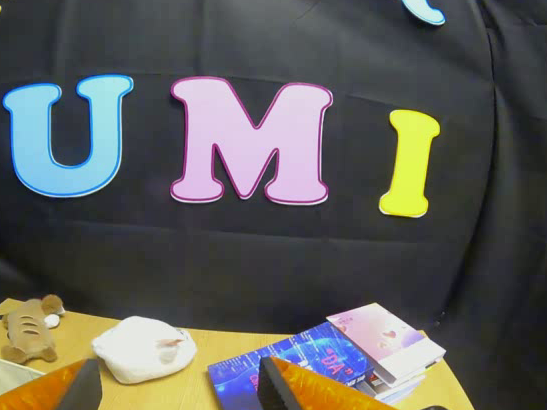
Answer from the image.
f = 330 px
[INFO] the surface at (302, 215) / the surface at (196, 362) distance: 44 cm
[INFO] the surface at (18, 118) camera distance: 58 cm
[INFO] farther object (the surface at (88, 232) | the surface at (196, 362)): the surface at (88, 232)
